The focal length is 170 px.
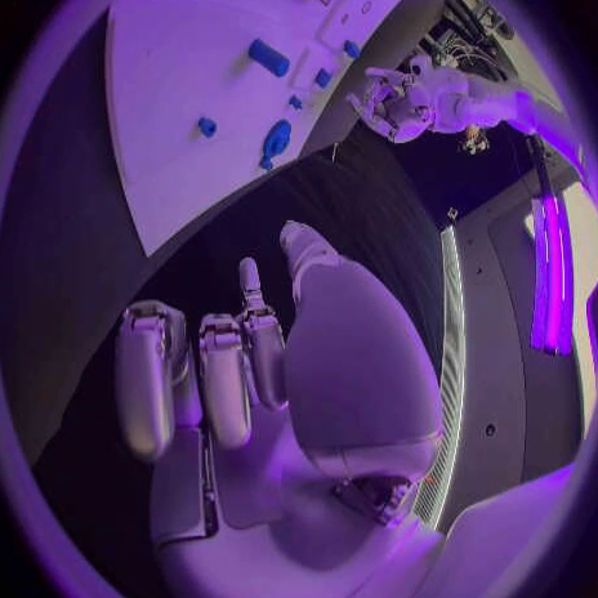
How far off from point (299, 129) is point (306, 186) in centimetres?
83.7

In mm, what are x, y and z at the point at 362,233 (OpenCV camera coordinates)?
(481, -392, 1229)

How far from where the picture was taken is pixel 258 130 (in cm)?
20.7

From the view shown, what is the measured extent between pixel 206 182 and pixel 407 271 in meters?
1.679

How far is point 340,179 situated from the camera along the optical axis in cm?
127.7

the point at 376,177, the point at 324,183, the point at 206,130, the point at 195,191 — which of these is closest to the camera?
the point at 206,130

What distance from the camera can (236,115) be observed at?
0.151 meters

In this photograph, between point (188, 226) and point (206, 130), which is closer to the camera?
point (206, 130)

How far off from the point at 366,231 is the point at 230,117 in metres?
1.290

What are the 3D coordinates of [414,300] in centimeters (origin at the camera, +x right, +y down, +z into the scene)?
(104.8, 1.6, 138.5)

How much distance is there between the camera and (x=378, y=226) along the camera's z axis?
1355mm

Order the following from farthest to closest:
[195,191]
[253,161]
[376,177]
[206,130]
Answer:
[376,177]
[253,161]
[195,191]
[206,130]

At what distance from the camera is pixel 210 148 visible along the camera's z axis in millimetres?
159

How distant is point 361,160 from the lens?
1540 millimetres

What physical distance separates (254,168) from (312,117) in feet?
0.546

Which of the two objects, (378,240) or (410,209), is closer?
(378,240)

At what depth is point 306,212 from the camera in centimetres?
101.8

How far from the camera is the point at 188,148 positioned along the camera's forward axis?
131 mm

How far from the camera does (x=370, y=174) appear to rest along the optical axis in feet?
5.044

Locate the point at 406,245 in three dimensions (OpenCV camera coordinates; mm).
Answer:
(1083, -429, 1531)

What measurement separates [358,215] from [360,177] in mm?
441

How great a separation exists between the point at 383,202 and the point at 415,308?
2.843 feet
